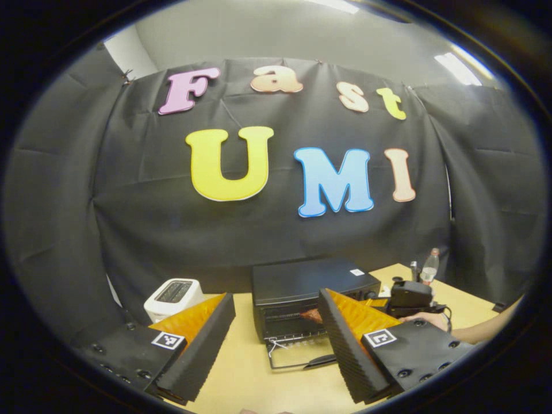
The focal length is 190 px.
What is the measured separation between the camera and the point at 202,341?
0.215ft

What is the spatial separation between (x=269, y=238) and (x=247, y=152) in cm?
40.1

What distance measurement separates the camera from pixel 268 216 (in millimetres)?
717

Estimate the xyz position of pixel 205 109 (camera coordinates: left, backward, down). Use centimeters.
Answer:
(30.6, -66.1, -49.0)

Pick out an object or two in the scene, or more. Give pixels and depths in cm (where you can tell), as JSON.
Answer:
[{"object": "white toaster", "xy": [173, 296], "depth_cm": 42.2}, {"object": "black electric oven", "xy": [306, 282], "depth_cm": 46.9}, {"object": "bottle", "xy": [428, 267]}]

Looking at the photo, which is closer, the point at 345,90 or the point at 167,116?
the point at 167,116

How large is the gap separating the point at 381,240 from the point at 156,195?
3.479ft

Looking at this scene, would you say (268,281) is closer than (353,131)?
Yes

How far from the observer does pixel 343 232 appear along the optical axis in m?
0.768

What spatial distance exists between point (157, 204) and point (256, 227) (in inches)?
16.68

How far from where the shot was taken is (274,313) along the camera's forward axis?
0.474 meters

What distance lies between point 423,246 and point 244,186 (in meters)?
1.131

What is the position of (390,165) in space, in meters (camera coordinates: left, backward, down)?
(-0.596, -0.805, -0.251)

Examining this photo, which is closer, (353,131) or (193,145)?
(193,145)

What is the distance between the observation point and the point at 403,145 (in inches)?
32.47

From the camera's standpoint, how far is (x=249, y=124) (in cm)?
69.5

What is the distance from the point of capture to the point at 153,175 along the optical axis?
0.631 metres

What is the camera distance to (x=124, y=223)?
611mm
